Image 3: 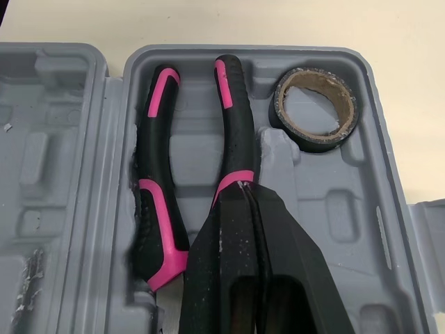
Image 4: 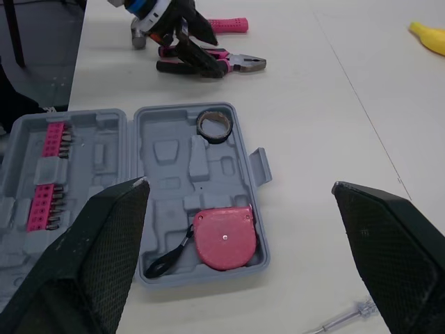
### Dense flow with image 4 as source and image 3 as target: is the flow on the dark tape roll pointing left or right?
right

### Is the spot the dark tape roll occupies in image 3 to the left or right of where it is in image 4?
right

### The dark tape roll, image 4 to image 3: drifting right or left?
right

